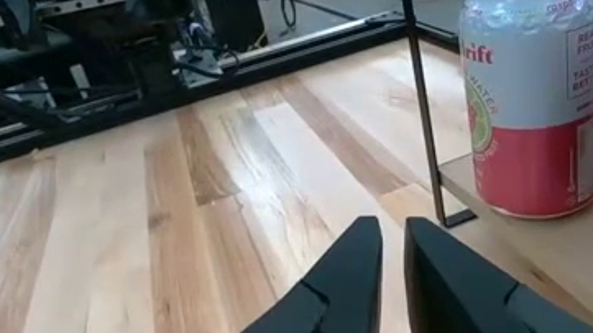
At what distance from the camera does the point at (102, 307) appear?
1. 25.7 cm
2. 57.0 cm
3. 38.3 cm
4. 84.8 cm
3
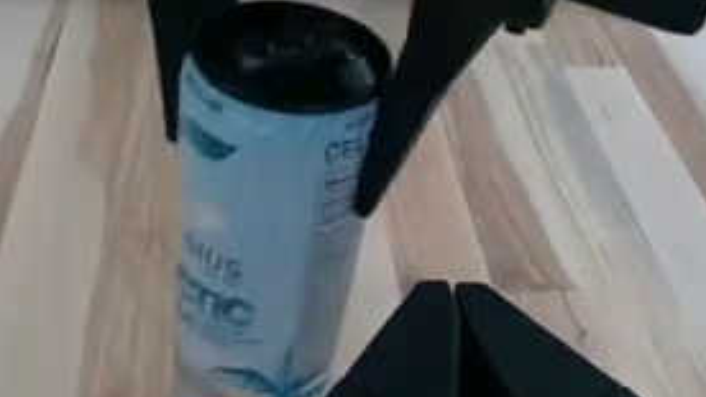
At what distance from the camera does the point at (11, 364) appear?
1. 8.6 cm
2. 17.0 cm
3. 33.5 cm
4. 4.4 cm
3
